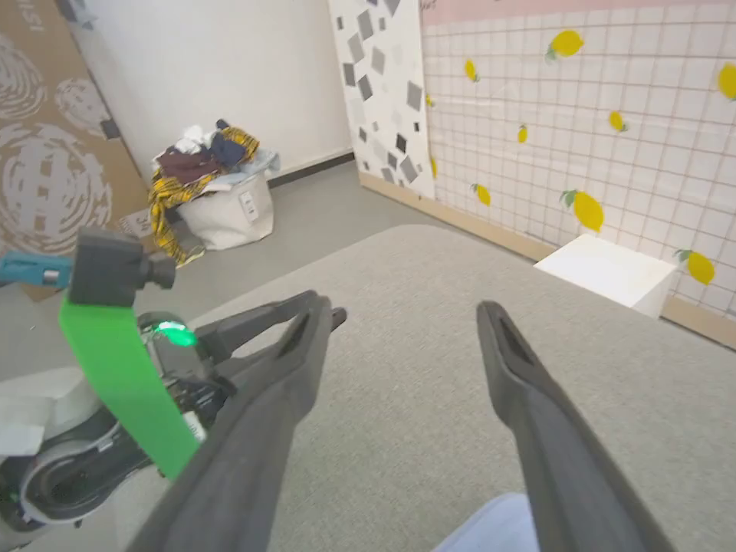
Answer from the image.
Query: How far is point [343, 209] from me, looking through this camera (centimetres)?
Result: Somewhere near 175.5cm.
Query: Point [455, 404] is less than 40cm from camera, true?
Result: yes
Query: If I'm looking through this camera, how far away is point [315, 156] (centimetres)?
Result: 222.7cm or so.
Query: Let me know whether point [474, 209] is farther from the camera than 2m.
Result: no
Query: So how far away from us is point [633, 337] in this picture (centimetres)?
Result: The depth is 34.5cm.
